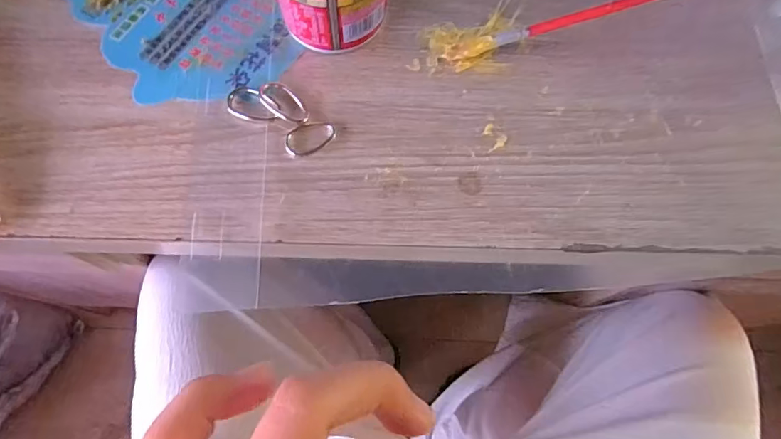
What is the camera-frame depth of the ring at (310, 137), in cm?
26.3
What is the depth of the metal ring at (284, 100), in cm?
26.8
